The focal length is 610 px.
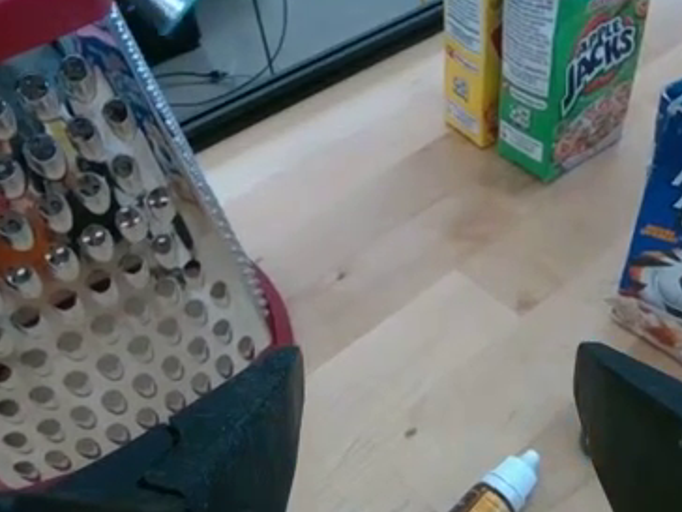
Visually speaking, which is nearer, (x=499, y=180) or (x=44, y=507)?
(x=44, y=507)

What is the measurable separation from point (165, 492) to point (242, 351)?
224mm

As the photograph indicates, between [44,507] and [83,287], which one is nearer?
[44,507]

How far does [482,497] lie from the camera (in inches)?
8.62

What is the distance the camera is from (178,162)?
0.224 metres

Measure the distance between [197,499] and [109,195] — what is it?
0.159 metres

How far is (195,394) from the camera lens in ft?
0.901

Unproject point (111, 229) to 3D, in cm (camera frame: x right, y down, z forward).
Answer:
(-7.7, -0.9, 21.0)

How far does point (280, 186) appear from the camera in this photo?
396 mm

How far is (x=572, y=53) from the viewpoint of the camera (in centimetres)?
30.6

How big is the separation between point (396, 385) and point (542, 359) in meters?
0.069

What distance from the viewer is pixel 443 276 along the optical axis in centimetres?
32.2

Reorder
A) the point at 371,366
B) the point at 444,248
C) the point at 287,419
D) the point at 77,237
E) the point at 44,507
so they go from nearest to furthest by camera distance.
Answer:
the point at 44,507, the point at 287,419, the point at 77,237, the point at 371,366, the point at 444,248

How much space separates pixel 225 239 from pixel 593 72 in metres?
0.220

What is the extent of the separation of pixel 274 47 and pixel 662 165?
2414mm

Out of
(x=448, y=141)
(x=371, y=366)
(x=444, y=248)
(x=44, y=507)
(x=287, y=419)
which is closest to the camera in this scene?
(x=44, y=507)

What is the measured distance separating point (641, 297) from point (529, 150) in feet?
0.417

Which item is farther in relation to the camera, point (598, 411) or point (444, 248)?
point (444, 248)

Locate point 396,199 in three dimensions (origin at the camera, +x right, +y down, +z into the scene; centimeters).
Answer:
(3.4, -3.4, 37.1)

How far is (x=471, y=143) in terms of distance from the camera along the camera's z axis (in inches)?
15.77

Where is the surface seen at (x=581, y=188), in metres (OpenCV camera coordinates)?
(0.144, -0.040, 0.353)

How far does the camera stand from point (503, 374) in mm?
274

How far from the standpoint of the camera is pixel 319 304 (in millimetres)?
321
